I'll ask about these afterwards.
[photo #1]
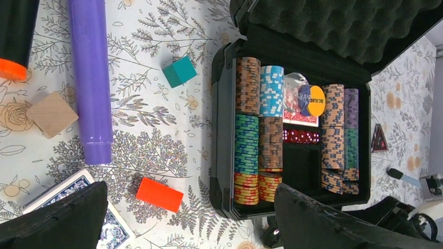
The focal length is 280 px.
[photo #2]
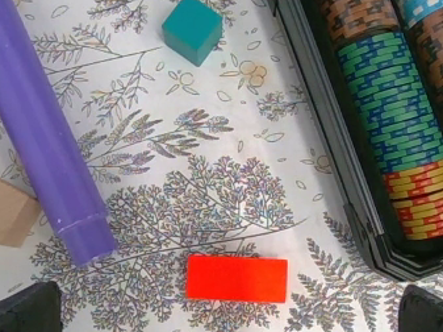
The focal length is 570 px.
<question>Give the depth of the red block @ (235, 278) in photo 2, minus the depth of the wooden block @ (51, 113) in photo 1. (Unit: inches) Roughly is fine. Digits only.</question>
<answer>3</answer>
